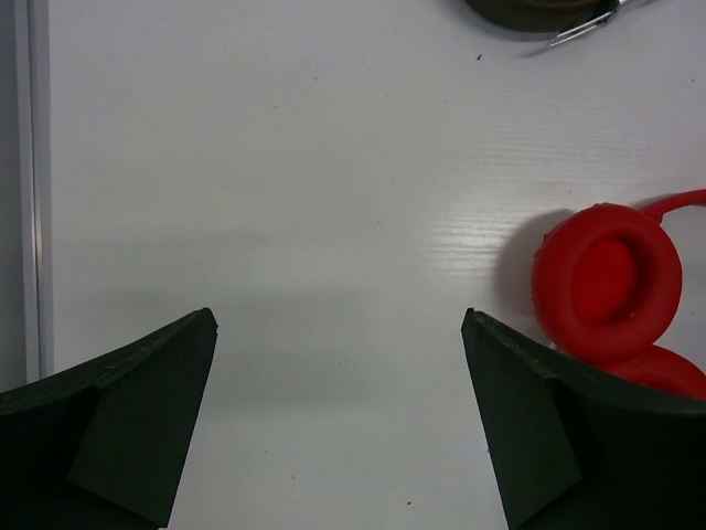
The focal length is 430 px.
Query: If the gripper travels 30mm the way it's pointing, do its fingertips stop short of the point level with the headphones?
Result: yes
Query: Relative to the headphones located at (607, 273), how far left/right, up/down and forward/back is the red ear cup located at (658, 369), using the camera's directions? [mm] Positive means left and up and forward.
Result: (-25, -55, -7)
